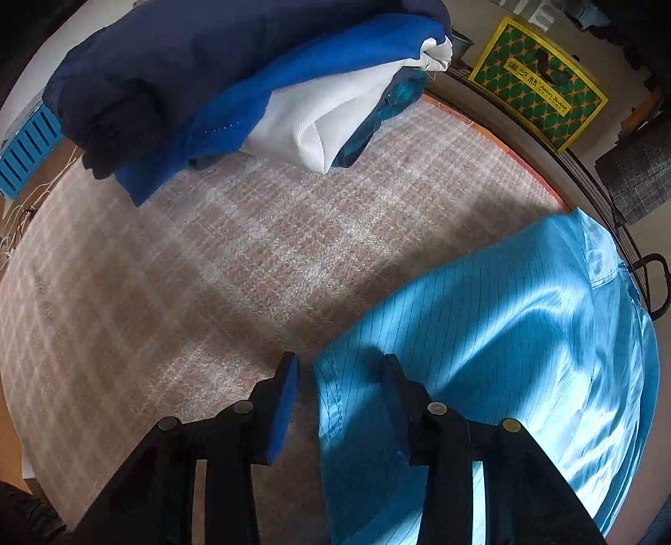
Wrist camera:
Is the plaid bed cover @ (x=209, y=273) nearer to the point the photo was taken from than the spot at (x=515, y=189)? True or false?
True.
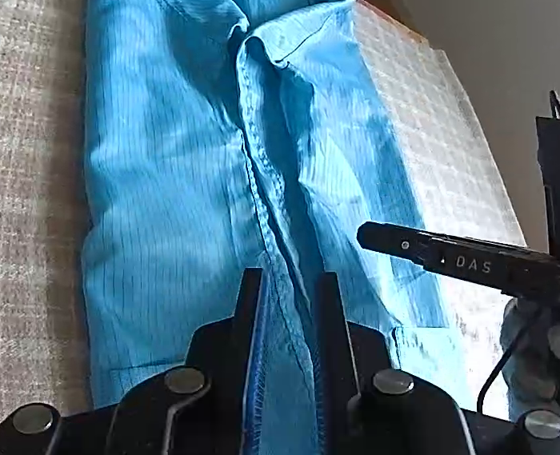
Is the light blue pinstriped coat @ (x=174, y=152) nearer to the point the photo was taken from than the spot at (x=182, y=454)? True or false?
False.
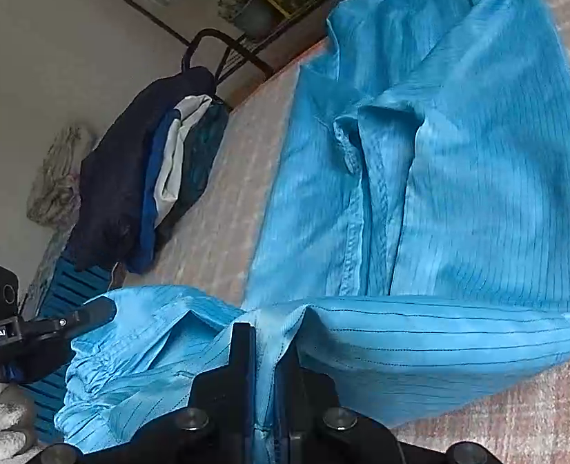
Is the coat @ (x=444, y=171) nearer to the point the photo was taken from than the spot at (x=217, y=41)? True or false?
True.
